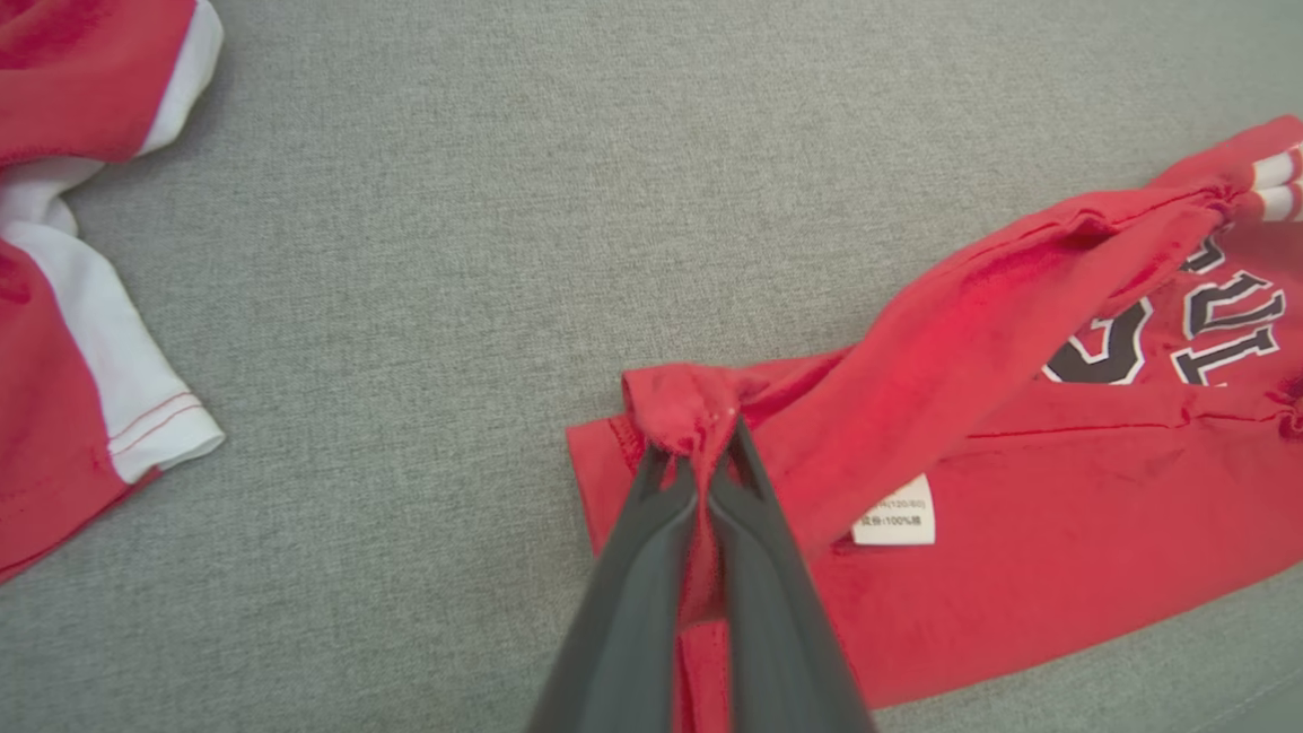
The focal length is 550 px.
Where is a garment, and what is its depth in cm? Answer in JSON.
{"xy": [1118, 391], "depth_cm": 20.3}
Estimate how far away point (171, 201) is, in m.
0.178
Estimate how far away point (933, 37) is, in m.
0.271
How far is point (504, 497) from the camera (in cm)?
16.4
